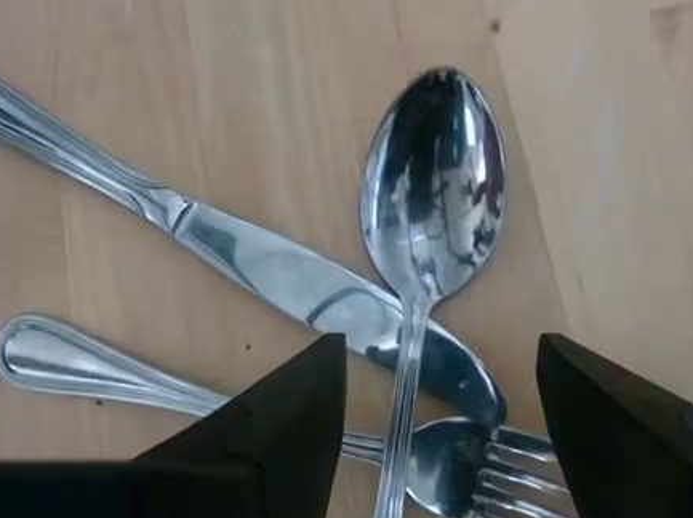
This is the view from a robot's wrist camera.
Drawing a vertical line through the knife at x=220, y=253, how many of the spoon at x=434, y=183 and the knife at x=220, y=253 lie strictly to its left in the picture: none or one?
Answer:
none
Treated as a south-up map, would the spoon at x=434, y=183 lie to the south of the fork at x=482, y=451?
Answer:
yes
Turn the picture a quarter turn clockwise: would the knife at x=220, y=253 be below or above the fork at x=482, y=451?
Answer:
above
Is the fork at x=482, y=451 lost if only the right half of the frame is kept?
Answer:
no
